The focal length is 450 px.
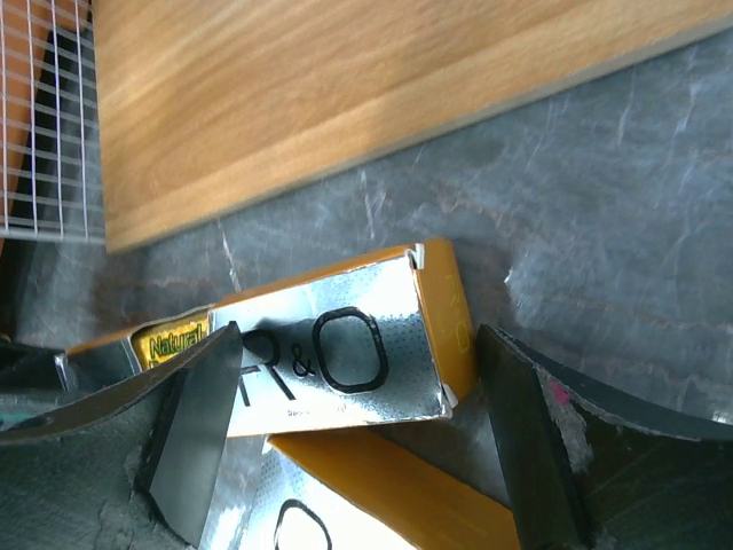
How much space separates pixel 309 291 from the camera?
13.9cm

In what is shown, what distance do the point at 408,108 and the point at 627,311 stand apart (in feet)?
0.32

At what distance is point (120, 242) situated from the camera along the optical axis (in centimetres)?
25.0

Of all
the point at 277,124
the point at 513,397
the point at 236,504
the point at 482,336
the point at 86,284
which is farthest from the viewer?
the point at 86,284

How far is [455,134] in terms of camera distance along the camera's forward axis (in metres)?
0.16

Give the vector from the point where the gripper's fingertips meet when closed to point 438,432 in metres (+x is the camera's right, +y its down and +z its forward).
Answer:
(0.029, 0.036, 0.014)

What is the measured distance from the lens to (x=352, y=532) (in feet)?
0.42

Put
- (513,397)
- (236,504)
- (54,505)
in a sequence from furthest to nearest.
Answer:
(236,504) → (513,397) → (54,505)

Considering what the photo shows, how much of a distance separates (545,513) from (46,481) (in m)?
0.09

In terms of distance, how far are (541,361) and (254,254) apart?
0.477 ft

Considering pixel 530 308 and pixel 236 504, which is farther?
pixel 236 504

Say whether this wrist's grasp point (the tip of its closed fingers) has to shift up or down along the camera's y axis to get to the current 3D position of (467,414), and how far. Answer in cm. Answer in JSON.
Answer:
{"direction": "down", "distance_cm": 2.8}

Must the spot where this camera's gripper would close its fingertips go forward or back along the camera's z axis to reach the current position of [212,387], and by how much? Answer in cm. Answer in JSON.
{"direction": "back", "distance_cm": 2.8}

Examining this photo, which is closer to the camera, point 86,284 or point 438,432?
point 438,432

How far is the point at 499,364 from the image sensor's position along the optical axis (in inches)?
4.94

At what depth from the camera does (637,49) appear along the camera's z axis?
12.1cm

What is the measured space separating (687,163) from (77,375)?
278 mm

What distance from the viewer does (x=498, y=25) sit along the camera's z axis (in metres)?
0.14

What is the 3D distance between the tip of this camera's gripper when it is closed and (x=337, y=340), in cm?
1.5

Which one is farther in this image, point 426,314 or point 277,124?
point 277,124

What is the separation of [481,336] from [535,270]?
0.091 ft

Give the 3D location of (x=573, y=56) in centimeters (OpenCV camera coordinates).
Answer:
(6.1, -6.4, 12.9)

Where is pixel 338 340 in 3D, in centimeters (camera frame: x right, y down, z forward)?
(-0.8, 1.9, 13.5)

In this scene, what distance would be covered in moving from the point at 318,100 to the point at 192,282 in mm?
120

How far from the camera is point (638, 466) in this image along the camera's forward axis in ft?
0.21

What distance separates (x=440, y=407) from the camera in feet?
0.40

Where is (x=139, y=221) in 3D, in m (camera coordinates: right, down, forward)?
(-0.122, -0.030, 0.242)
